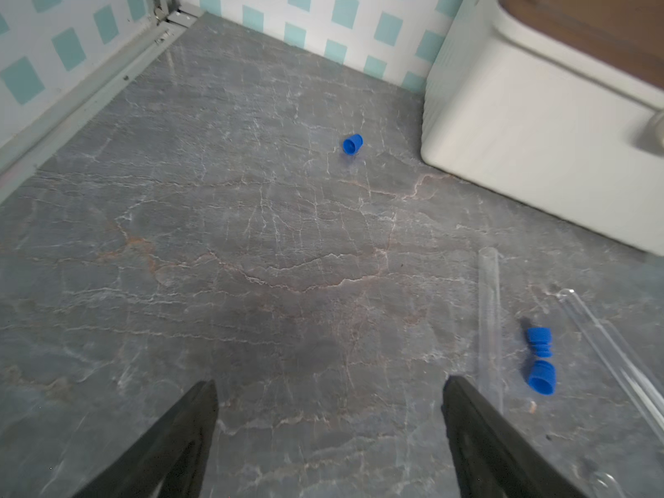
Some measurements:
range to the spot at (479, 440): 74 mm
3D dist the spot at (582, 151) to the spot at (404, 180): 147 mm
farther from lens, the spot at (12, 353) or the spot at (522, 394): the spot at (522, 394)
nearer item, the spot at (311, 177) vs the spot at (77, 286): the spot at (77, 286)
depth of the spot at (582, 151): 239 mm
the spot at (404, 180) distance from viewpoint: 281 mm
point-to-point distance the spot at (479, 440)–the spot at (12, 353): 212 mm
